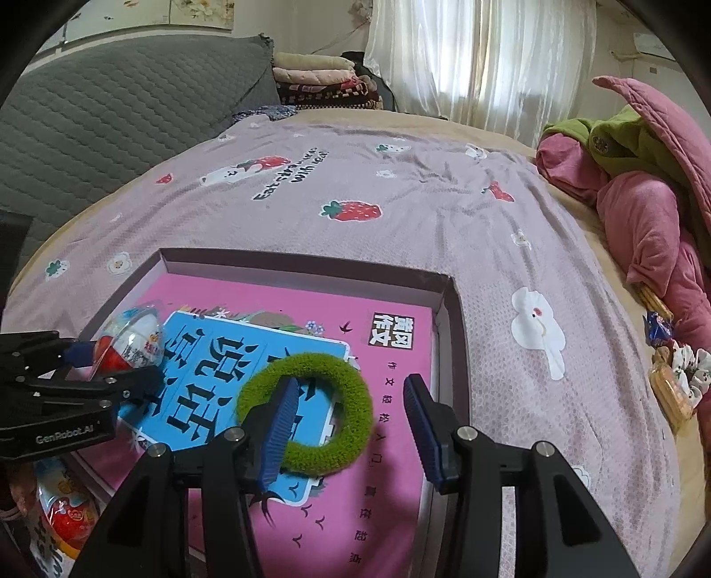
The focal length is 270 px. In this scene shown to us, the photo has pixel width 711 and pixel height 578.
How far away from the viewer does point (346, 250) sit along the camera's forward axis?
0.283 metres

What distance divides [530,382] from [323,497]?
0.160 metres

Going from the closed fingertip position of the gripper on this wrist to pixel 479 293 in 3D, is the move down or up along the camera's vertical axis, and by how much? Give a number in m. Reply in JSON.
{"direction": "up", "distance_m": 0.053}

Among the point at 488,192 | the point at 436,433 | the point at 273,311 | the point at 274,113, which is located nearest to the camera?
the point at 436,433

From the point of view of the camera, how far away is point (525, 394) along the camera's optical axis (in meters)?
0.158

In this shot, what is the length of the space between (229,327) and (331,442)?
128mm

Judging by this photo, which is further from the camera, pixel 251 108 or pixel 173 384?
pixel 251 108

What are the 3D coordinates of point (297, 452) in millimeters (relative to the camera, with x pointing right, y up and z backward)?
(-27, -69, -119)

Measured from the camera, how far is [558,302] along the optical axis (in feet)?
0.752

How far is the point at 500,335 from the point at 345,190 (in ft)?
0.986

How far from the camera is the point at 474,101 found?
5.675 feet

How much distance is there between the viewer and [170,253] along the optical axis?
246mm

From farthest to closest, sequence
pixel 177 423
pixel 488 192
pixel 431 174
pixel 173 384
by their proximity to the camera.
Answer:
1. pixel 431 174
2. pixel 488 192
3. pixel 173 384
4. pixel 177 423

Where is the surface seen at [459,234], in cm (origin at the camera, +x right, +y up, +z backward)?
(13.1, 9.4, -30.8)

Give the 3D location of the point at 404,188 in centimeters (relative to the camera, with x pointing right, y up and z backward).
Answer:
(8.2, 19.5, -39.8)

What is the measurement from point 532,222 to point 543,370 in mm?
278

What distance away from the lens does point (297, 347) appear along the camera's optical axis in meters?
0.190

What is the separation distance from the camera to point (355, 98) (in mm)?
1357

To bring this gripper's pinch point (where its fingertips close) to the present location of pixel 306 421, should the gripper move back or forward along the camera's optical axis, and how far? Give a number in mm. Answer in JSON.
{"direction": "forward", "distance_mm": 21}

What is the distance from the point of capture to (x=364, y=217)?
1.078ft

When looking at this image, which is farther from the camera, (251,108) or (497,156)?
(251,108)

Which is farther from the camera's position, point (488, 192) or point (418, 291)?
point (488, 192)

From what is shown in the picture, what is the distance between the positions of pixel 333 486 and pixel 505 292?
0.225m

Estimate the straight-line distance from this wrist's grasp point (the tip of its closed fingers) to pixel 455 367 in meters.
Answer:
0.070

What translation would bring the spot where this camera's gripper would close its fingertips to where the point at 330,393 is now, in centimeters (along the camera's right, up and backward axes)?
(-1.5, -1.5, -3.5)

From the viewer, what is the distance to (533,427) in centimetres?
14.3

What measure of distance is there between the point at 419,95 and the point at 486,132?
124.1cm
